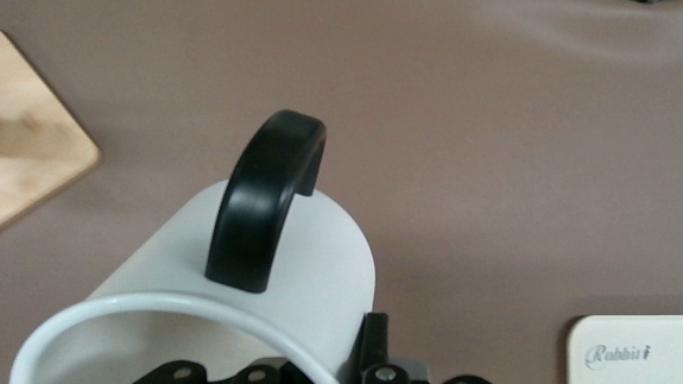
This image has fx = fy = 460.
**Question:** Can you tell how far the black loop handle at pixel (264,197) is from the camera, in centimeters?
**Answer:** About 11 cm.

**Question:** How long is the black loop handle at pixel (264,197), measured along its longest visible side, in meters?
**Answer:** About 0.05 m.

